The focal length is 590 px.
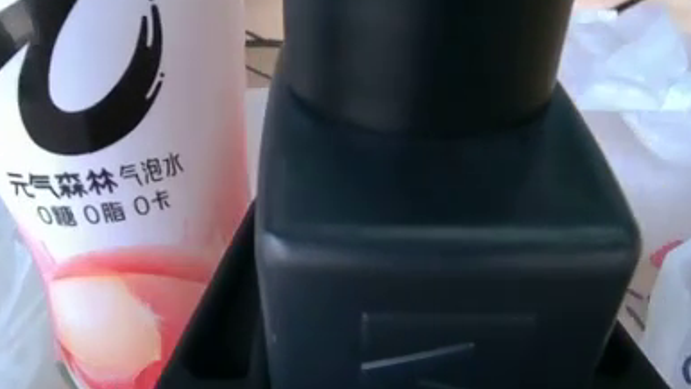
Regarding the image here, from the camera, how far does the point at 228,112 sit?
11.9 centimetres

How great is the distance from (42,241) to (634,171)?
18.8 centimetres

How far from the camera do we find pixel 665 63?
20.4 cm

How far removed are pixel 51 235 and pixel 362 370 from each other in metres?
0.081

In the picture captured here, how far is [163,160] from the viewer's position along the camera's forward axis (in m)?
0.112

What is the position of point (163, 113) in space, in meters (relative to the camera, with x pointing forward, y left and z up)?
(0.107, 0.033, 0.015)

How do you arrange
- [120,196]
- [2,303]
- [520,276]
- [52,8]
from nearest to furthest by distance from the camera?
[520,276] → [52,8] → [120,196] → [2,303]

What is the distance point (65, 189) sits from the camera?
0.110 meters

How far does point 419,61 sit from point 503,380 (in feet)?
0.119

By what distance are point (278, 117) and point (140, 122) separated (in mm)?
45

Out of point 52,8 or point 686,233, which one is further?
point 686,233

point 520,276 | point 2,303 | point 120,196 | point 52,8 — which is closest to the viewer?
point 520,276

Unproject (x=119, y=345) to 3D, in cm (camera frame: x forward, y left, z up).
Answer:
(12.8, 5.1, -3.4)

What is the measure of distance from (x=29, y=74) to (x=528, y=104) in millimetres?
79

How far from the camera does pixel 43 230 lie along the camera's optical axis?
0.116 metres

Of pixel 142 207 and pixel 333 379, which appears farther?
pixel 142 207

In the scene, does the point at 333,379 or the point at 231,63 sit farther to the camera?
the point at 231,63

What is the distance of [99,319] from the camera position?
0.126 metres

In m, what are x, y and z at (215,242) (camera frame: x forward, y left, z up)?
(0.129, 0.029, -0.011)

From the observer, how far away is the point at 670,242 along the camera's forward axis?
0.624ft

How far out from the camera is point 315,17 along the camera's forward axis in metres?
0.065

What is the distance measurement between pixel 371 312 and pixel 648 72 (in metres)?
0.187

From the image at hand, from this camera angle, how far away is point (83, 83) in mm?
99
